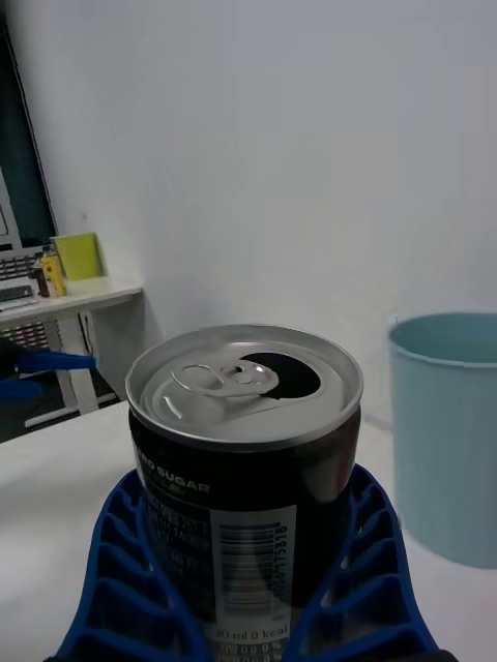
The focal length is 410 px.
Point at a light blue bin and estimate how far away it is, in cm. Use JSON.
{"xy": [448, 434], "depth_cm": 36.9}
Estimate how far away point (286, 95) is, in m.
0.67
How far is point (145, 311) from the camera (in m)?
1.69
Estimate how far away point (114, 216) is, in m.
1.73
